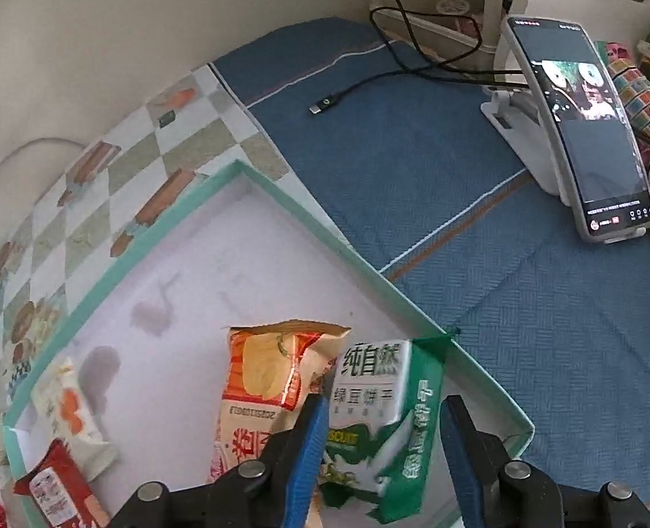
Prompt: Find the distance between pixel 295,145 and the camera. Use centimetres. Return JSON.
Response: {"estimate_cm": 25.8}

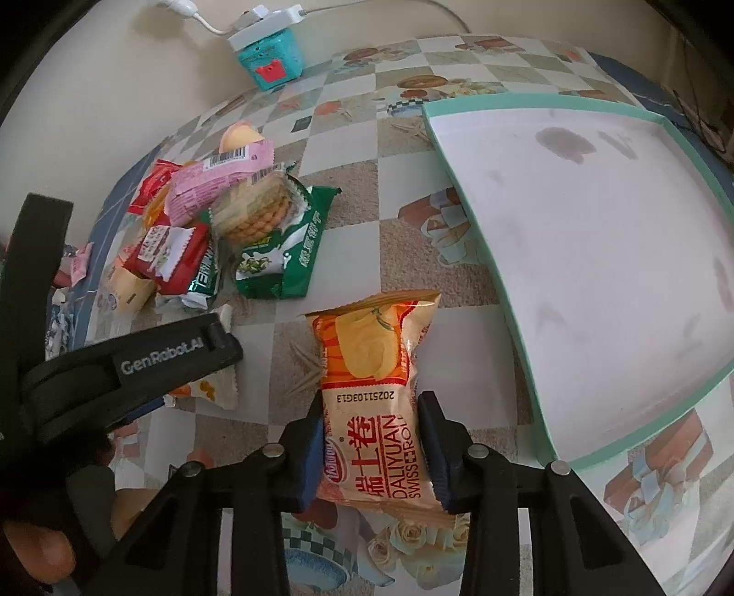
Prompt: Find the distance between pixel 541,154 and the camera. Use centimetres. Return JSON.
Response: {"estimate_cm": 14.7}

